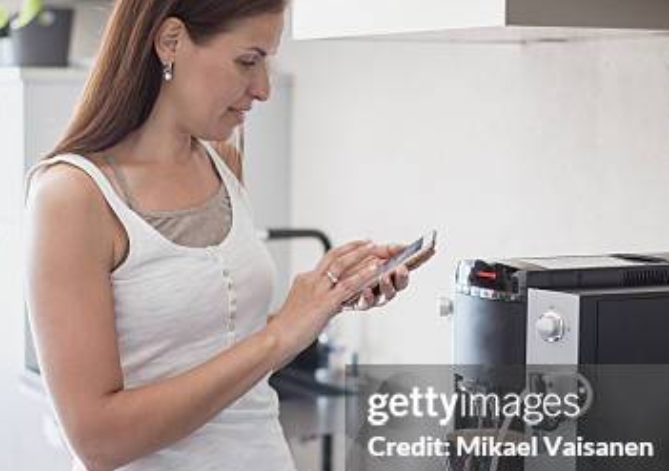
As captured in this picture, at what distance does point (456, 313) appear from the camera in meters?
2.08

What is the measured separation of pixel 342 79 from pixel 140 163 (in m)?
1.32

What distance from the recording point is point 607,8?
2.15 m

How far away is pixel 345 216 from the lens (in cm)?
323

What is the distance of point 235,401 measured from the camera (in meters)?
1.89

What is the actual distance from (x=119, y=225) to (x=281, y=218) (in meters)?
1.57

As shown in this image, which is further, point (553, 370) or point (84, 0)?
point (84, 0)

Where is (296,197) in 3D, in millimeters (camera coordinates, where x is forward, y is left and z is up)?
(3404, 82, 82)

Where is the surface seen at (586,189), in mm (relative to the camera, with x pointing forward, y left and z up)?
(2583, -403, 73)

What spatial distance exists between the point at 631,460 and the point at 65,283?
71 cm

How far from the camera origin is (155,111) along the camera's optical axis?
77.3 inches

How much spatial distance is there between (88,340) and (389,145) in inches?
54.5

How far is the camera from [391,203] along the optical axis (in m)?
3.09

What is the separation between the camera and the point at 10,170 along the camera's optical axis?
128 inches

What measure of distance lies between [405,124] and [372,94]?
0.13 metres

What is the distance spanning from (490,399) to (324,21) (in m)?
0.74

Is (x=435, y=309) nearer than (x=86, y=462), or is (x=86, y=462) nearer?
(x=86, y=462)

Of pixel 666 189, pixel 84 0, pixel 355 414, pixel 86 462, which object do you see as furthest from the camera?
pixel 84 0

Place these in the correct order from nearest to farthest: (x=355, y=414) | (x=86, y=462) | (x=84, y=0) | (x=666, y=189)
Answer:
(x=86, y=462) → (x=666, y=189) → (x=355, y=414) → (x=84, y=0)

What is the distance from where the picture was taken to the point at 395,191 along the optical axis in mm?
3075

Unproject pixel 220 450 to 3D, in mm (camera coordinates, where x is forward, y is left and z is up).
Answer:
(1914, 138, -261)

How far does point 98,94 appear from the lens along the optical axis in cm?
194

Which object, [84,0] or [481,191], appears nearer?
[481,191]
